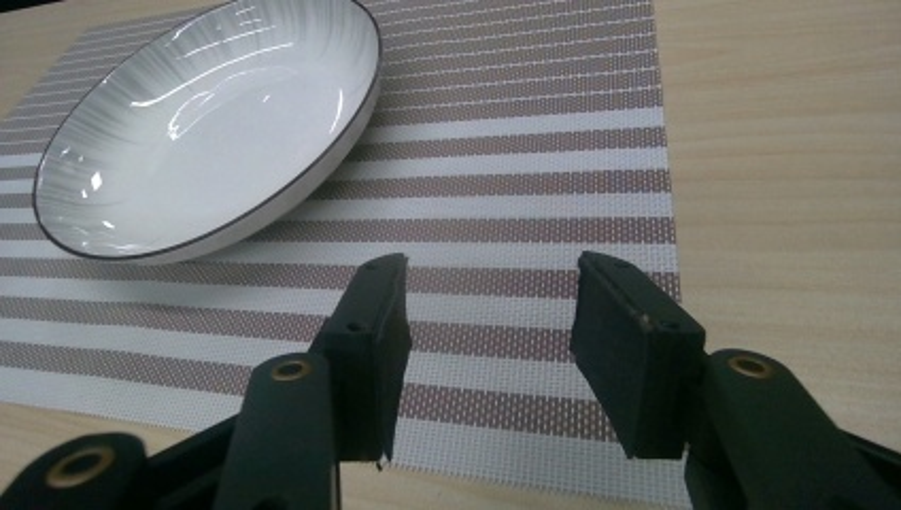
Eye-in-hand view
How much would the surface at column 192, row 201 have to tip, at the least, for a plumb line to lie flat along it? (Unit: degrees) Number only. 85
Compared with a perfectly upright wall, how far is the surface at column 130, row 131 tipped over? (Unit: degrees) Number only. 50
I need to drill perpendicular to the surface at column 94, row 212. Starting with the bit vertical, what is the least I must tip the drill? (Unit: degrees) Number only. 45
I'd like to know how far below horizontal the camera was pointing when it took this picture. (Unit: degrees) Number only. 55
